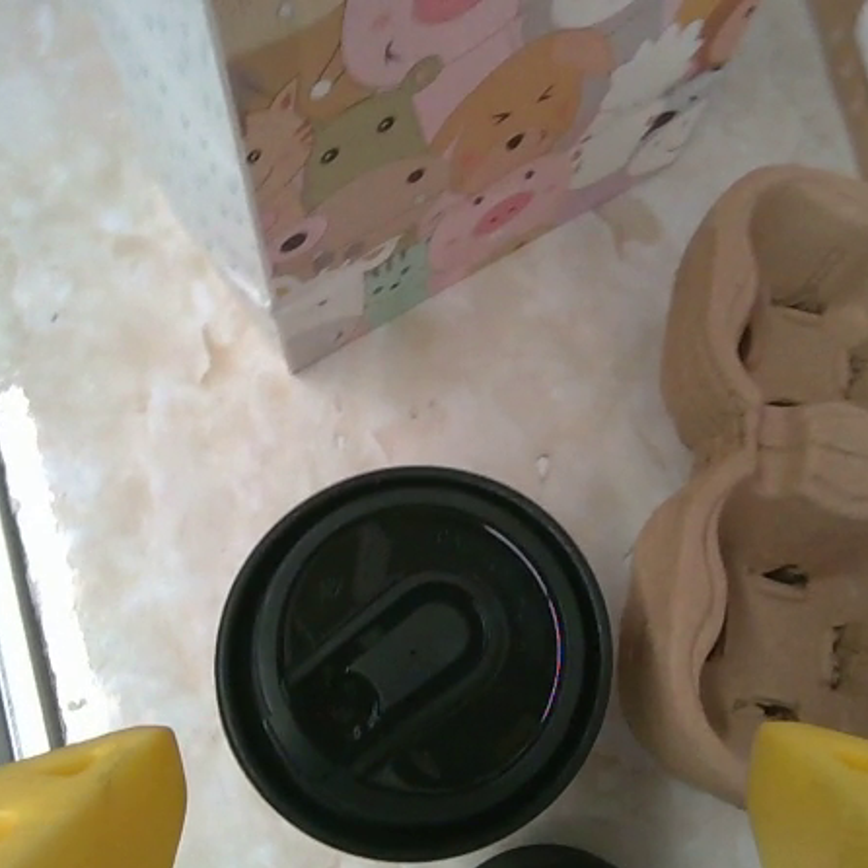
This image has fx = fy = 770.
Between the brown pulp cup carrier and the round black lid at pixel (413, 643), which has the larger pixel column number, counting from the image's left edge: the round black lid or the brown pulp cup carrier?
the brown pulp cup carrier
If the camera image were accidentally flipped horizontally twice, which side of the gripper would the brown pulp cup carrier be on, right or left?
right
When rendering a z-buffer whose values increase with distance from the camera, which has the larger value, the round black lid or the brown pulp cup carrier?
the brown pulp cup carrier
